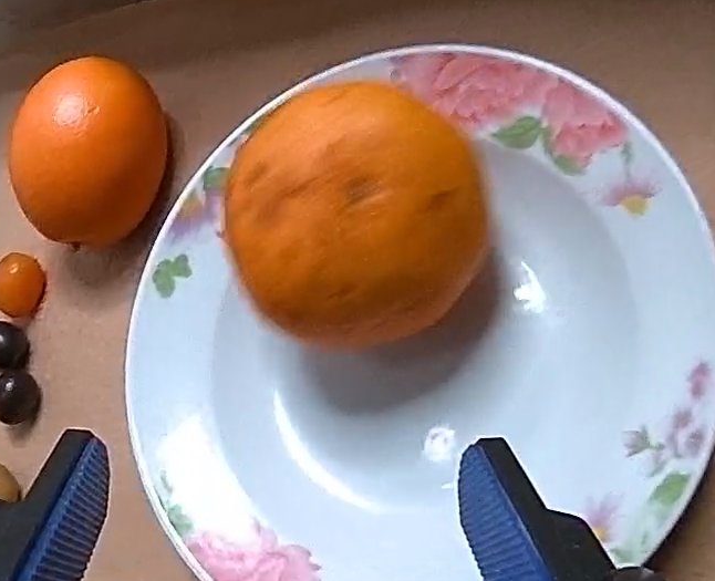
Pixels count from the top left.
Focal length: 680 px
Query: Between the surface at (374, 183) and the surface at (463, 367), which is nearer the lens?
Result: The surface at (374, 183)
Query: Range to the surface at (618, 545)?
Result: Roughly 15.0 cm
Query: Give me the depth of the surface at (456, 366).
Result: Roughly 20.1 cm
